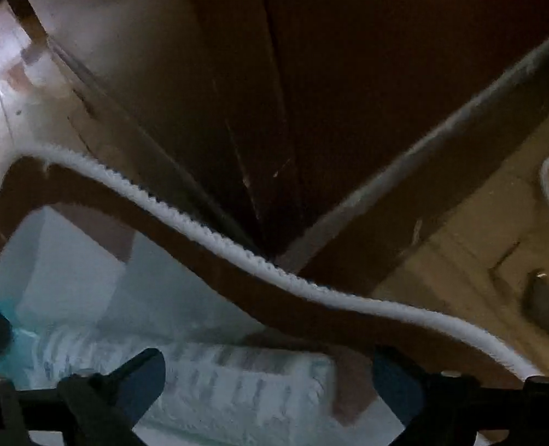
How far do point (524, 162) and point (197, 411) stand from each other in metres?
0.262

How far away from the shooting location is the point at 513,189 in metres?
0.240

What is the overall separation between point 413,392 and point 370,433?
10.0cm

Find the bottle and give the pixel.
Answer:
(226, 386)

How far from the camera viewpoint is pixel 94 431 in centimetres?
6.5

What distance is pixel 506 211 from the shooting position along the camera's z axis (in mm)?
232

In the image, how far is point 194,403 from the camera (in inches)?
5.96

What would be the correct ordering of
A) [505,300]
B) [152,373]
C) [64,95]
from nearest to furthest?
1. [152,373]
2. [505,300]
3. [64,95]

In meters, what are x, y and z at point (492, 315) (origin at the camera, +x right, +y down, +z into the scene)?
(0.120, 0.048, 0.198)

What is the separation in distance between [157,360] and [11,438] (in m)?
0.067

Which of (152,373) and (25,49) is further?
(25,49)

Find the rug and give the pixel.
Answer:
(72, 260)

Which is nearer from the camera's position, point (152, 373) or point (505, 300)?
point (152, 373)

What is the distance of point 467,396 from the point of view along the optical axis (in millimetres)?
80

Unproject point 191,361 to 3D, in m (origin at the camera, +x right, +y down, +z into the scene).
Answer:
(-0.035, 0.057, 0.160)

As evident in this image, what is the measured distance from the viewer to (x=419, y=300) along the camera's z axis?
0.692 feet

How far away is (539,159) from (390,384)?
233mm

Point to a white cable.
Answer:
[545, 174]

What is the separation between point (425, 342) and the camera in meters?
0.189

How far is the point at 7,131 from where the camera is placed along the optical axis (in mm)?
401
